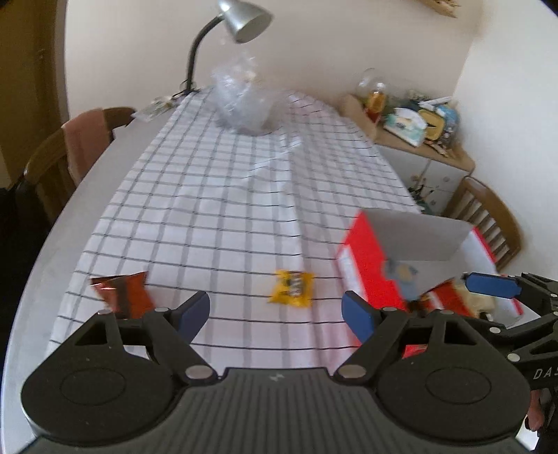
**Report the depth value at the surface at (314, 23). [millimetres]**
~777 mm.

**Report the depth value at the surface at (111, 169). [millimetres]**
~483 mm.

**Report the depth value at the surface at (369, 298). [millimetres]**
~314 mm.

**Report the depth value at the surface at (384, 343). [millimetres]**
~71 mm.

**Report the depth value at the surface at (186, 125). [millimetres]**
~683 mm.

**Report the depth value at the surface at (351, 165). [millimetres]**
~691 mm.

